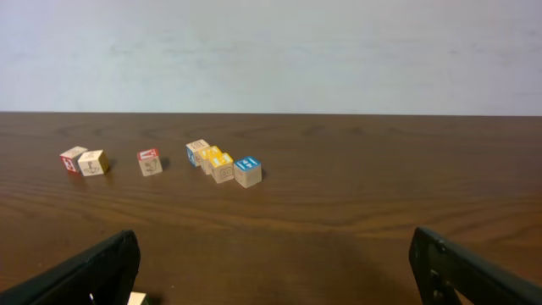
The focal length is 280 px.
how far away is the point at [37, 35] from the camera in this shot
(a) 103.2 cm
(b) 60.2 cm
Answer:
(b)
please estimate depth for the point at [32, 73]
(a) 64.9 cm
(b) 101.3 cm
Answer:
(a)
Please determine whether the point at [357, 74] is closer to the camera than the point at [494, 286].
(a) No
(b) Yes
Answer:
(a)
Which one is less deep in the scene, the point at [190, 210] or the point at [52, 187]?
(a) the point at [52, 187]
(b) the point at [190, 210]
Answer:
(b)
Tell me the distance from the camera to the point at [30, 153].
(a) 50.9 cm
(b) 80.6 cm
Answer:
(a)
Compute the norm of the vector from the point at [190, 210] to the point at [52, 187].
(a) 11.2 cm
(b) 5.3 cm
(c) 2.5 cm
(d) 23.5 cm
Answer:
(d)
